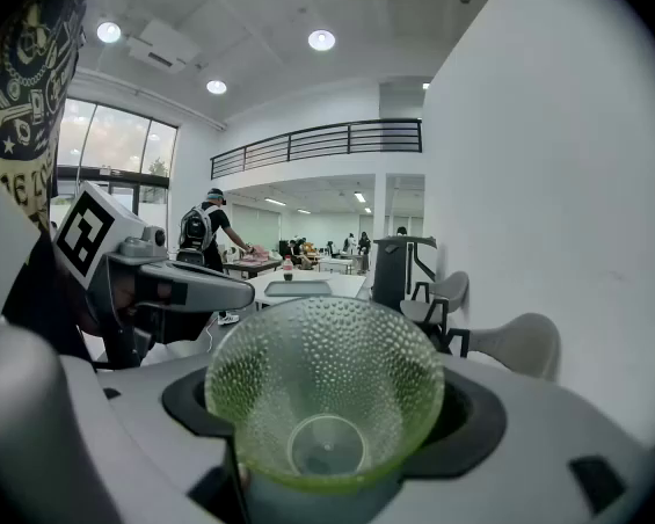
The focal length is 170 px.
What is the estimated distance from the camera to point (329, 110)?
3.56m

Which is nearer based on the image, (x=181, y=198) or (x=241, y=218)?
(x=181, y=198)

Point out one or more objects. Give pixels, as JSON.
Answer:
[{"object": "dimpled green cup", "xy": [327, 368]}]

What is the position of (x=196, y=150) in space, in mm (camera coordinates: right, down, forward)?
(-4290, -3713, 4387)

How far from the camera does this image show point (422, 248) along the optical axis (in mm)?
1738

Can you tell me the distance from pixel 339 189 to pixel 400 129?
2.29 metres

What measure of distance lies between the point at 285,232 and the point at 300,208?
1.49 meters

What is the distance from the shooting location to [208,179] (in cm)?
508.0

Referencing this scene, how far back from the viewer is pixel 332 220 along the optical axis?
23.010 ft

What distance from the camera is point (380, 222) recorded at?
3367 millimetres

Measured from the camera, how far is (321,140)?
3.72 metres

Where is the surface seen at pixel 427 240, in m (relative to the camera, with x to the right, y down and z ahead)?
(1.077, -0.235, 1.742)

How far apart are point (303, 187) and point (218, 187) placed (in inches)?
116.13

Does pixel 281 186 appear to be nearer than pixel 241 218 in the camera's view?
Yes

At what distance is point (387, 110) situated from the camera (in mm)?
3339

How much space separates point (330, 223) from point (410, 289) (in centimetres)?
562.5

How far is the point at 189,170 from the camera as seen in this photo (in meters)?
4.39

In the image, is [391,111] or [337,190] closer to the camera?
[391,111]
